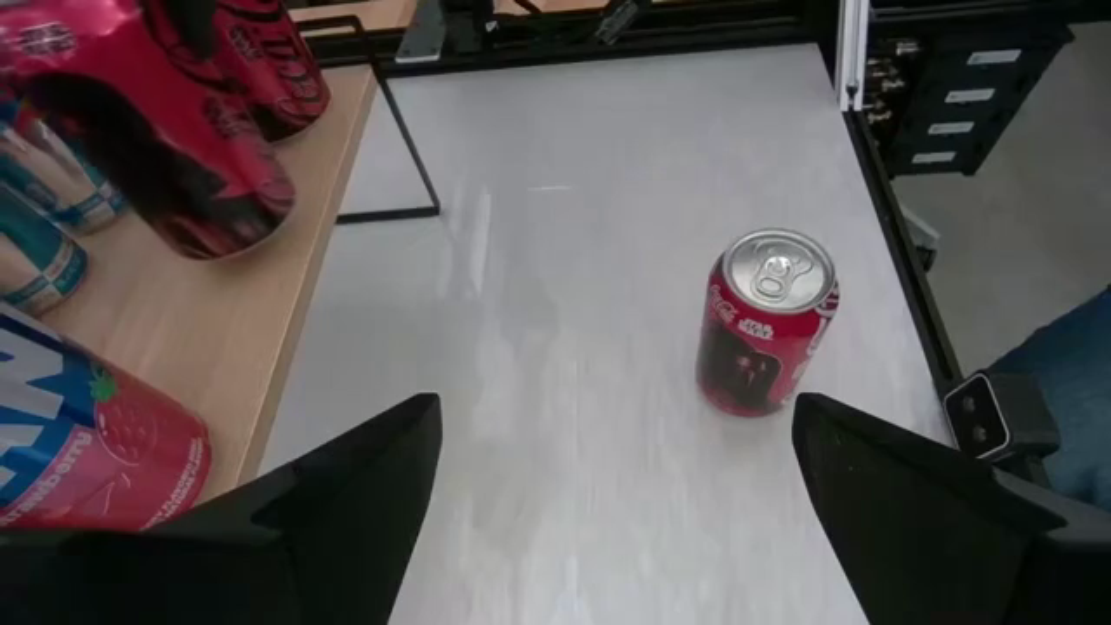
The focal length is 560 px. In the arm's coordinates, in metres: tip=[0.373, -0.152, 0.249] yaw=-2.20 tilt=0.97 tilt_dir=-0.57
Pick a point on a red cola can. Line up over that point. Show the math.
Red cola can: pixel (764, 322)
Going straight down, the gripper lands at: (621, 611)
Gap right in the picture: about 0.078 m
Gap up in the picture: about 0.109 m
Picture right, in the arm's axes = (cos(yaw), sin(yaw)) = (cos(-2.20), sin(-2.20)) = (-0.589, -0.808)
Picture up, in the arm's axes = (-sin(yaw), cos(yaw)) = (0.808, -0.589)
Move = gap right * picture right + gap up * picture up = 0.078 * (-0.589, -0.808) + 0.109 * (0.808, -0.589) = (0.042, -0.127) m
New position = tip + move = (0.373, -0.152) + (0.042, -0.127) = (0.415, -0.279) m
Distance to move = sqrt(0.042^2 + (-0.127)^2) = 0.134 m
Lined up before moving (within 0.02 m)? 0.134 >= 0.02, so no
